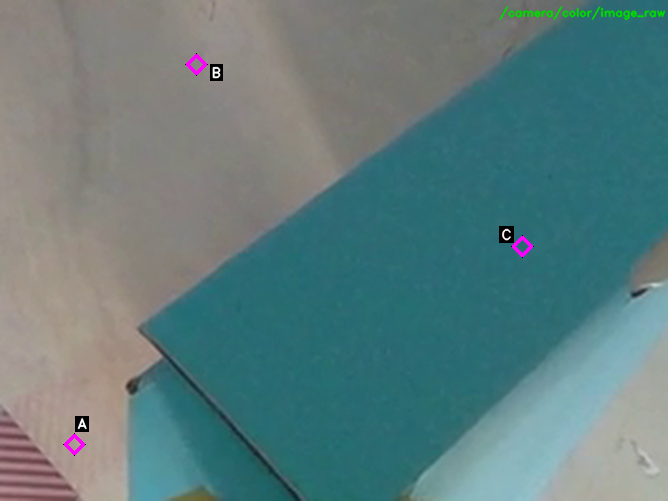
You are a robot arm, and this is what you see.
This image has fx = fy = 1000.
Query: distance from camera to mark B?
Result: ~273 mm.
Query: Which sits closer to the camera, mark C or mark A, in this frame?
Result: Mark C.
